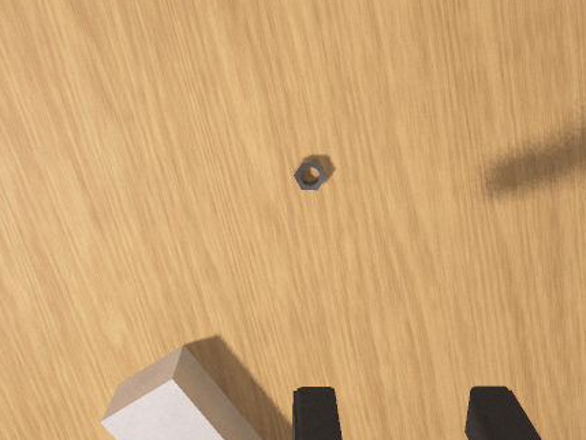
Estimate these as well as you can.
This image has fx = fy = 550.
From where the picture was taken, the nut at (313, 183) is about 251 mm away.
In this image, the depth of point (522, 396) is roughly 297 mm.
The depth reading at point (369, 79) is 241 mm.
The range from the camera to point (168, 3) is 229 mm.
